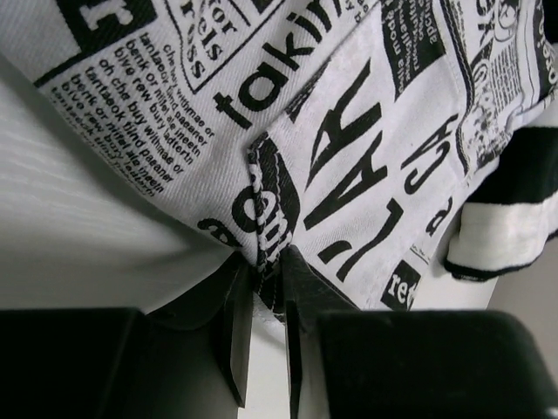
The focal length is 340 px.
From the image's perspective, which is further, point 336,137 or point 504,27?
point 504,27

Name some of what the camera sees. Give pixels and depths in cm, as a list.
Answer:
- cloth (349, 131): 13.7 cm

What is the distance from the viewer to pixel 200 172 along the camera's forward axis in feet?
0.342

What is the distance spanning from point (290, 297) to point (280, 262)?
4.3 centimetres

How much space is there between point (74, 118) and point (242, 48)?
5.2 centimetres

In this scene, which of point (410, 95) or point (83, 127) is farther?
point (410, 95)

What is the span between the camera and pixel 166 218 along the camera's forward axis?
0.406ft

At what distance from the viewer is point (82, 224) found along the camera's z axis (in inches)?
4.18

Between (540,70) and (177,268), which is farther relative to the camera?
(540,70)

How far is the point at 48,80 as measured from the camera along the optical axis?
81 mm

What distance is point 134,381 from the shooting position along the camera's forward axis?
37 mm

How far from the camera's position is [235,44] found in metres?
0.103

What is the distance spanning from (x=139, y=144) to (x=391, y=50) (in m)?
0.107

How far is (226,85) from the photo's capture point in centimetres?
10.4

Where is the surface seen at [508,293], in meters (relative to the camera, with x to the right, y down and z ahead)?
(0.346, 0.121, 0.514)

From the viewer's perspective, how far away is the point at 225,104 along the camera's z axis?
105 millimetres

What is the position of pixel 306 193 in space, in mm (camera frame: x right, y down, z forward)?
(10, -8, 132)

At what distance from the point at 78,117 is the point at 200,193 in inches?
1.48
